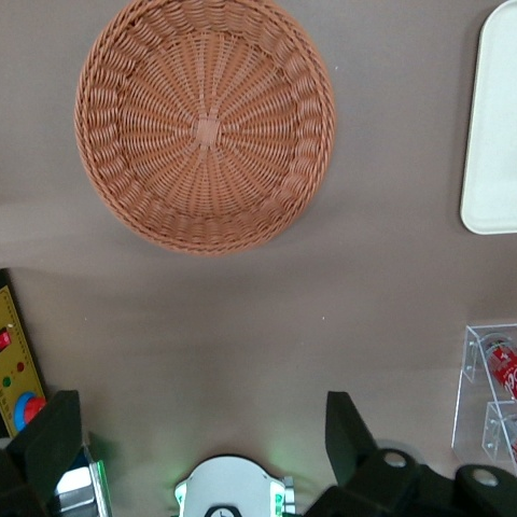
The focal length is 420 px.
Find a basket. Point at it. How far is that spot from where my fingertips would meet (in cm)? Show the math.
Where the fingertips would meet: at (206, 397), depth ≈ 16.3 cm
Basket: at (205, 113), depth ≈ 50.6 cm
Ahead = object depth − fingertip depth = 50.6 − 16.3 = 34.3 cm
Right of the fingertips ≈ -2.7 cm
Down from the fingertips ≈ -23.5 cm
Total distance = √(ahead² + right² + down²) = √(34.3² + (-2.7)² + (-23.5)²) = 41.7 cm
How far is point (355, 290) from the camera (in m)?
0.586
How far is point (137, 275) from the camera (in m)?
0.592
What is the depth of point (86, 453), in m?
0.649
